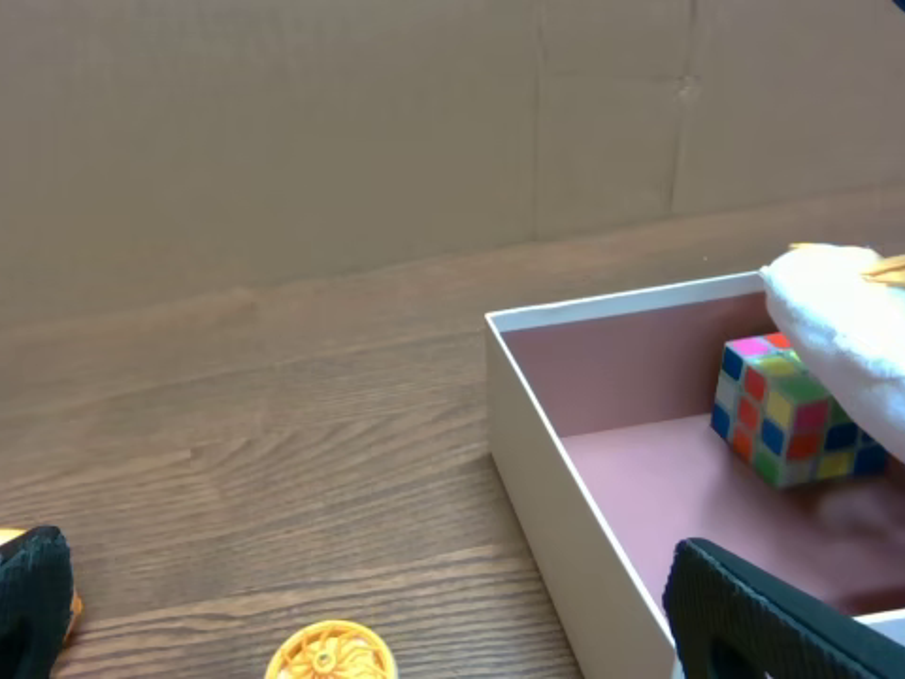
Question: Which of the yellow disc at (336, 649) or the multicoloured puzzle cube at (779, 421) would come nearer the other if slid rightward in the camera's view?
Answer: the yellow disc

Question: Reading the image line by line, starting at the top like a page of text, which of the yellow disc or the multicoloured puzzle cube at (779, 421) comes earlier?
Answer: the multicoloured puzzle cube

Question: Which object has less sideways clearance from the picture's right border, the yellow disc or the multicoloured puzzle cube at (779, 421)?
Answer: the multicoloured puzzle cube

